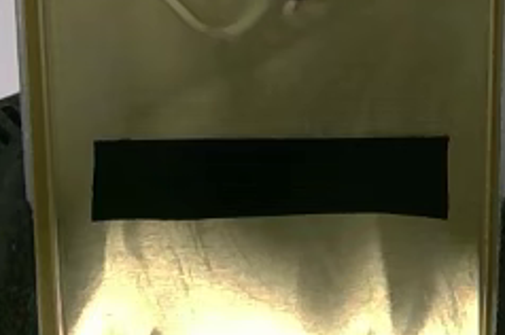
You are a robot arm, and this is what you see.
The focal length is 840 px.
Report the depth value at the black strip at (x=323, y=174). Approx. 9.2cm.
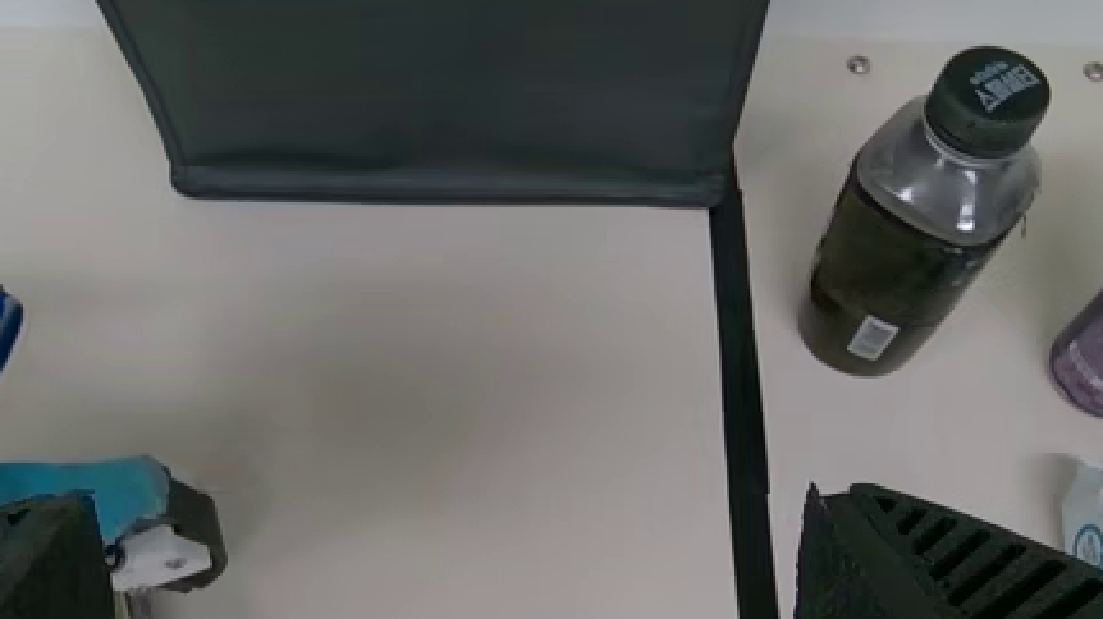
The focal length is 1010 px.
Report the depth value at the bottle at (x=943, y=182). Approx. 39.4cm.
